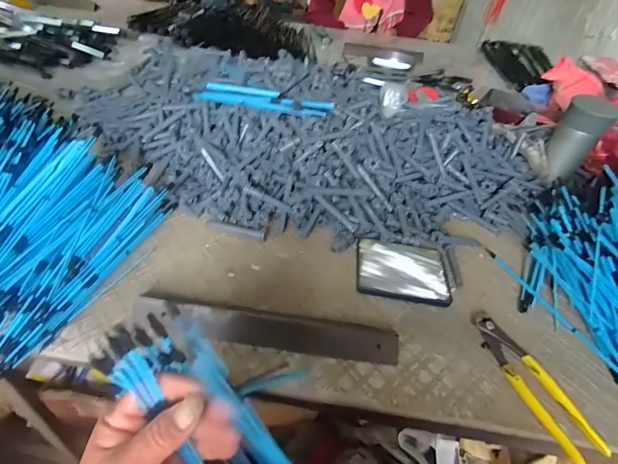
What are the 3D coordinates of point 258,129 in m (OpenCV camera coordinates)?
(-0.091, -0.184, 0.664)

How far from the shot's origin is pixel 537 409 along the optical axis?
1.473 ft

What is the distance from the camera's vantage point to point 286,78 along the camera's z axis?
73.7cm

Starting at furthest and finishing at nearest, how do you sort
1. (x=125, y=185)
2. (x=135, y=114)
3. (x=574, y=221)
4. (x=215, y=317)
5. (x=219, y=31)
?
(x=219, y=31) → (x=135, y=114) → (x=574, y=221) → (x=125, y=185) → (x=215, y=317)

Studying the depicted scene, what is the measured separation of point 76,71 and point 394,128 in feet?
2.488

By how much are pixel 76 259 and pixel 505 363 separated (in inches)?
21.07

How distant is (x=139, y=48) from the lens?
3.156 feet

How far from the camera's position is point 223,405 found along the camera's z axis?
0.863ft

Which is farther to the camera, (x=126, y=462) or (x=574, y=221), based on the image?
(x=574, y=221)

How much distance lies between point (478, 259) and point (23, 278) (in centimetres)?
61.8

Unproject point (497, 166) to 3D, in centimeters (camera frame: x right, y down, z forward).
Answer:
(34.0, -12.1, 70.9)

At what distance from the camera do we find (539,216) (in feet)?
2.101

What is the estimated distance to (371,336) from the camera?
0.467 m

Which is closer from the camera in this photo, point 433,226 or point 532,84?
point 433,226

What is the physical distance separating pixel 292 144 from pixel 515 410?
0.458 metres

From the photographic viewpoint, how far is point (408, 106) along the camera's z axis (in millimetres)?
812

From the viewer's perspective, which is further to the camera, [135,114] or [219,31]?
[219,31]

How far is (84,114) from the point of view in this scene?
2.381 ft

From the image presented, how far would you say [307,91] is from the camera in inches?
28.60

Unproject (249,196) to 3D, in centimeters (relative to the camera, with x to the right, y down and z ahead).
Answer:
(-9.4, -5.7, 58.5)

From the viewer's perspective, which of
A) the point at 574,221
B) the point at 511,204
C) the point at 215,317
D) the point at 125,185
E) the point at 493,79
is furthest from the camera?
the point at 493,79

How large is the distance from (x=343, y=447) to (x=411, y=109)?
817 millimetres

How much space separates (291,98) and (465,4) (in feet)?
6.069
